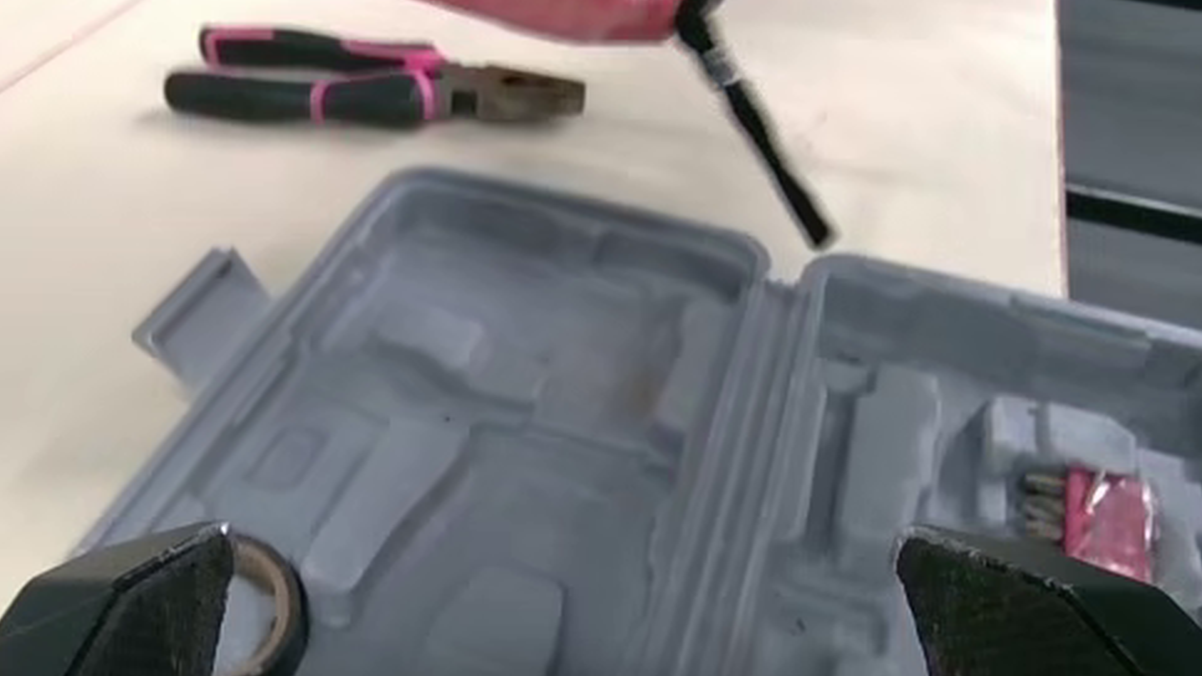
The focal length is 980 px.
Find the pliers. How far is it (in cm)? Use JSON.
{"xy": [396, 85], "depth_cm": 35.2}
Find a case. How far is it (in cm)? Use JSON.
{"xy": [587, 475], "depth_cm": 23.3}
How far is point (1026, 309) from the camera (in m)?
0.261
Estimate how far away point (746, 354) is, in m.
0.248
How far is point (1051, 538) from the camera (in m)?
0.220
